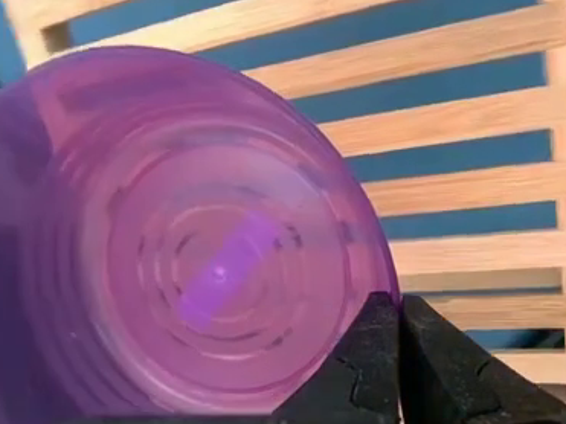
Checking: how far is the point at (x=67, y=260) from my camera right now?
151 millimetres.
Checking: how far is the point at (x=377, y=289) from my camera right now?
118 millimetres.
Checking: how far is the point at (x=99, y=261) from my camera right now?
152 millimetres.
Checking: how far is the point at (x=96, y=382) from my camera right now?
147 millimetres.
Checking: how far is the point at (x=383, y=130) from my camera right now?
195 millimetres.
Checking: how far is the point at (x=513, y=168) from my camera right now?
178 millimetres.
